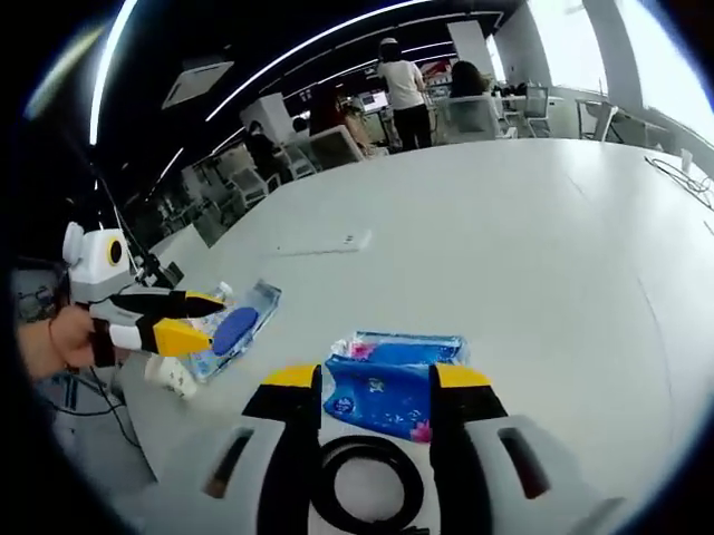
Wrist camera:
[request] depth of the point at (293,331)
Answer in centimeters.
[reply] About 31 cm
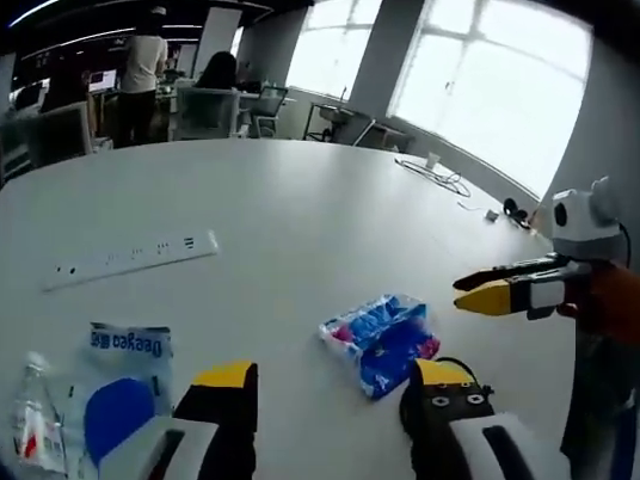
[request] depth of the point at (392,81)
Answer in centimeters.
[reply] About 223 cm
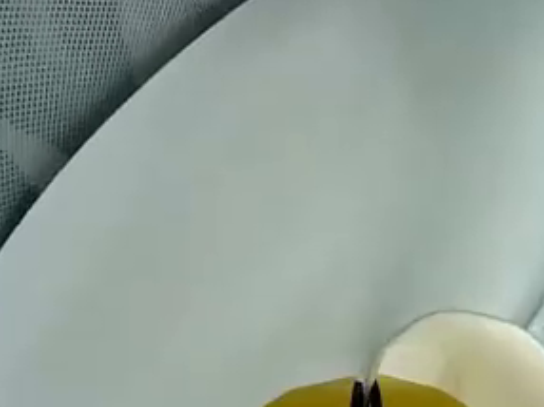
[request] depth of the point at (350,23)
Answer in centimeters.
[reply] About 24 cm
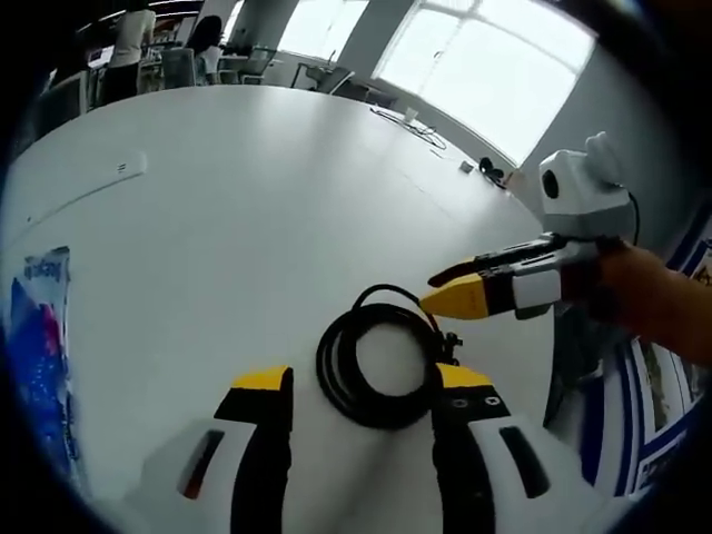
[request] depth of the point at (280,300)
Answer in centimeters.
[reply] About 18 cm
